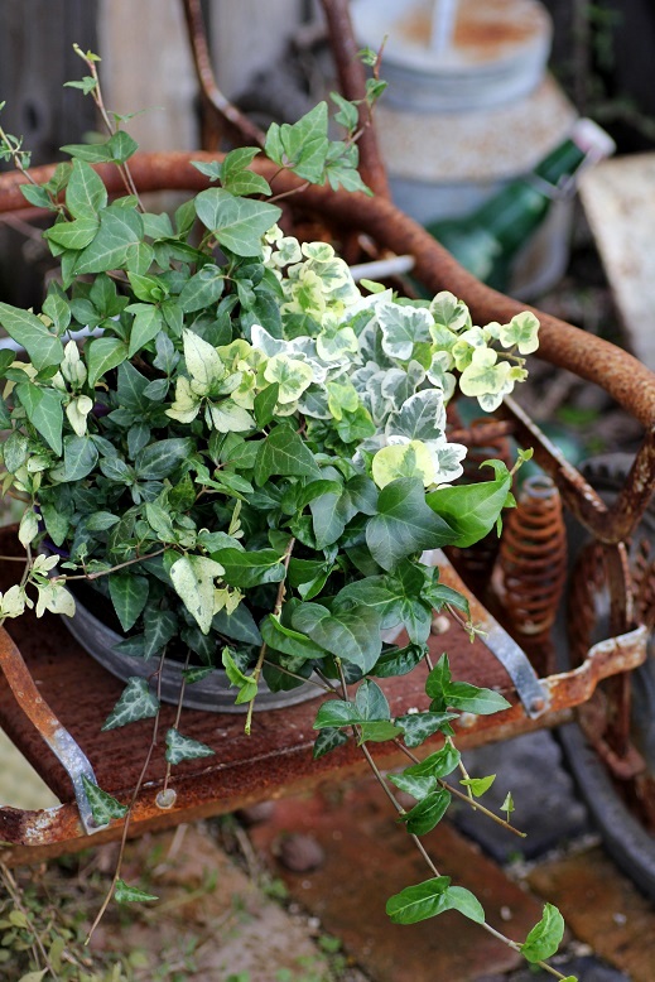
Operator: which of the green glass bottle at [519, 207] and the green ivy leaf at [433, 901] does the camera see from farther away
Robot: The green glass bottle
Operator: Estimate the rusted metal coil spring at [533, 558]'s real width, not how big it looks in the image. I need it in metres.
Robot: ~0.05 metres
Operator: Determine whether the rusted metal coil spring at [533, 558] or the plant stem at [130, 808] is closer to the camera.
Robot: The plant stem
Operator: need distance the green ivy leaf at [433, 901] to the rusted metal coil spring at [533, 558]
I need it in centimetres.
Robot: ~49 centimetres
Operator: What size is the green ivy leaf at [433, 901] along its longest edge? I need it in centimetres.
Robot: ~6 centimetres
